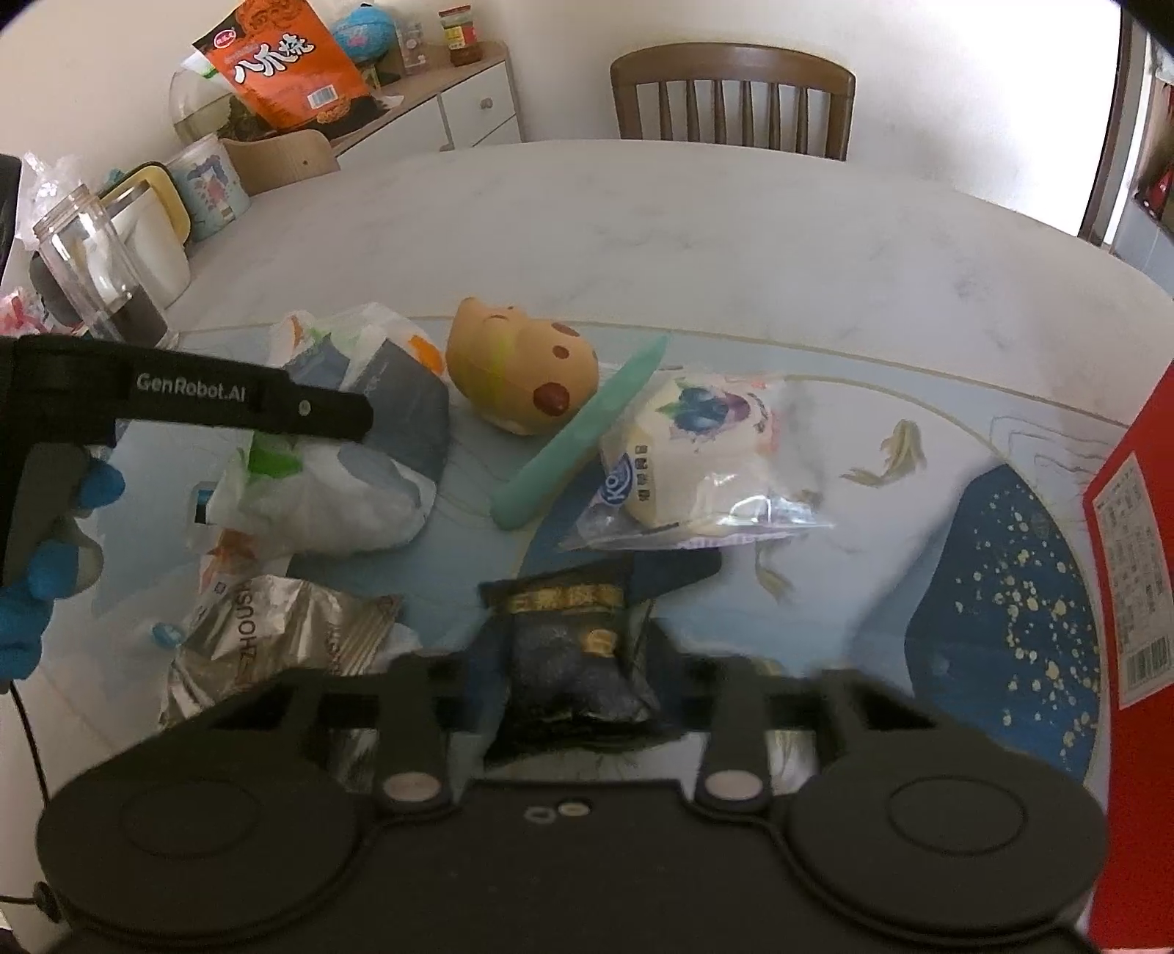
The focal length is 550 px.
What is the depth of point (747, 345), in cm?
25.8
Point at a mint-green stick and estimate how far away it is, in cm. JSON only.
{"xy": [515, 505], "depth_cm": 21.0}
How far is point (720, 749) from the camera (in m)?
0.06
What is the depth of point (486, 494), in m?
0.23
